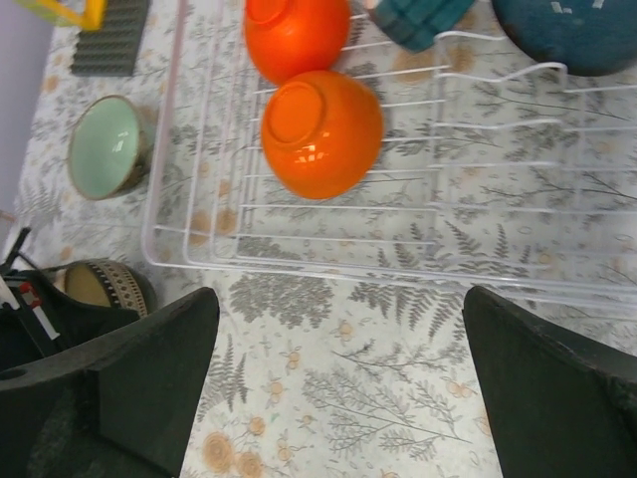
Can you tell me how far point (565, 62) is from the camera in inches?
10.35

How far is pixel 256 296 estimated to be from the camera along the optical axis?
0.445 meters

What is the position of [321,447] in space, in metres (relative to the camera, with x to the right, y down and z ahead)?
(0.003, 0.190, 0.388)

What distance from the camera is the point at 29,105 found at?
72.6 cm

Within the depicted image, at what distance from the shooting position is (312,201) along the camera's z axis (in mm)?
429

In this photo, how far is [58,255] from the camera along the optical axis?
2.003 feet

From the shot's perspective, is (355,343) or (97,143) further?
(97,143)

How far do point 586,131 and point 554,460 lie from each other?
31.2 cm

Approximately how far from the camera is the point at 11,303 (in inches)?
12.38

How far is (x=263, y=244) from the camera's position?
44.9cm

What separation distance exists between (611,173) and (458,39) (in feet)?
0.575

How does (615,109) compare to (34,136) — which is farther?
(34,136)

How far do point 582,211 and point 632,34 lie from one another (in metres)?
0.114

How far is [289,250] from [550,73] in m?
0.279

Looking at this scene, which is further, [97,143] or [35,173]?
[35,173]

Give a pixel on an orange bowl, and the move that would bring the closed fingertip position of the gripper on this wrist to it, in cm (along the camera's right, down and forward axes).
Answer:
(322,132), offset (-0.4, -10.4, 19.3)

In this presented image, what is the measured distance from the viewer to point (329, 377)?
15.50 inches

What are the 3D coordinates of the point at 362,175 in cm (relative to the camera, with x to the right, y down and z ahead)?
(3.9, -5.5, 37.3)
